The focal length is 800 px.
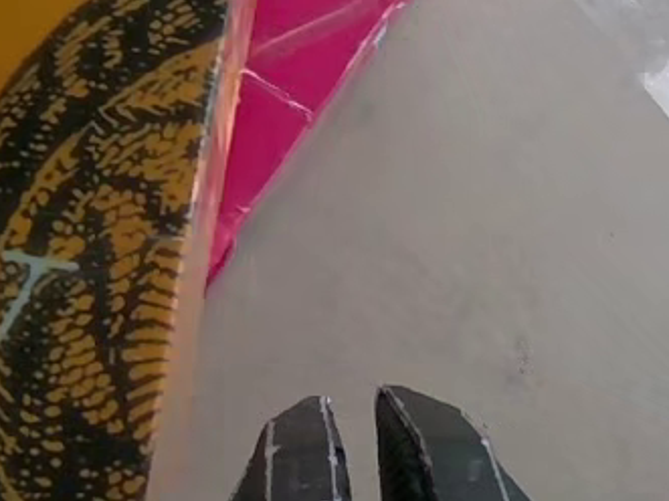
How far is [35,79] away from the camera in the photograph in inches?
3.55

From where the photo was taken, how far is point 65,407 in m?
0.08

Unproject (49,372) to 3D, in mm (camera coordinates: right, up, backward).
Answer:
(-29, -12, -79)

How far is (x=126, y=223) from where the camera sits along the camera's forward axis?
0.283 ft

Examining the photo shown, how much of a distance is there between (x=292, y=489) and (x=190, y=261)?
0.094 feet

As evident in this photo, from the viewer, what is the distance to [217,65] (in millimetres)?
96

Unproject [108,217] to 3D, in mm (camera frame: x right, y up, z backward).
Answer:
(-25, 4, -86)

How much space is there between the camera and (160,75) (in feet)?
0.31

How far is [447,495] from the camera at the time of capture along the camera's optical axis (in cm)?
7.1

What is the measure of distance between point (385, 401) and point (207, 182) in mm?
32

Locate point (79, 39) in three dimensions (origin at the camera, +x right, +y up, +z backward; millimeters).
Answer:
(-30, 24, -93)

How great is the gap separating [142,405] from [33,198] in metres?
0.03

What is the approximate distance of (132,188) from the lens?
0.289 ft

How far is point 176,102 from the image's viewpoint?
3.67 inches

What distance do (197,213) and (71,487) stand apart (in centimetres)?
3.3

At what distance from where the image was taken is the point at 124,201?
0.09 meters

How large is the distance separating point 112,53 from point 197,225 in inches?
0.90
